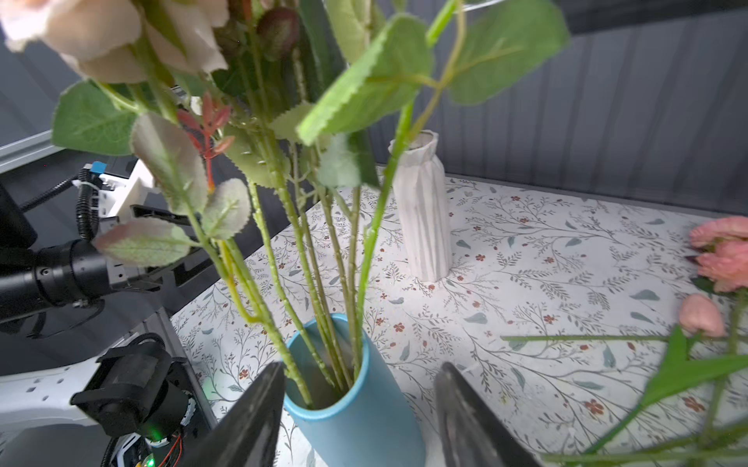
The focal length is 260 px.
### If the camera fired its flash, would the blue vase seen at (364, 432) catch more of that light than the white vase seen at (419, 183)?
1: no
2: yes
2

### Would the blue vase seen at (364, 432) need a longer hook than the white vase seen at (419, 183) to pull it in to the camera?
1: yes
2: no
2

